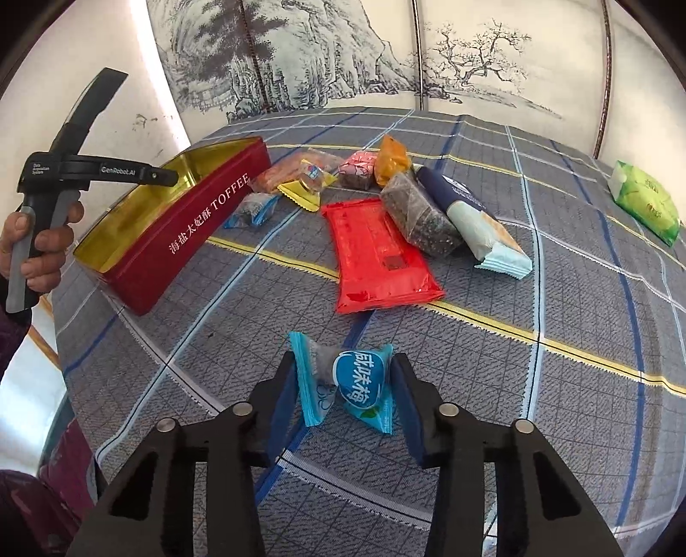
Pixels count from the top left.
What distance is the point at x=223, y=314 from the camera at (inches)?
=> Roughly 6.5 inches
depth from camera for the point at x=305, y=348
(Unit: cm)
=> Roughly 11.0 centimeters
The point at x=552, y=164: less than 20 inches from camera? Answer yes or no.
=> Yes
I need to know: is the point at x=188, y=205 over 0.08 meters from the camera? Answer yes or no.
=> Yes
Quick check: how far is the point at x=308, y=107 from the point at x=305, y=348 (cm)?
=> Roughly 82.1 centimeters
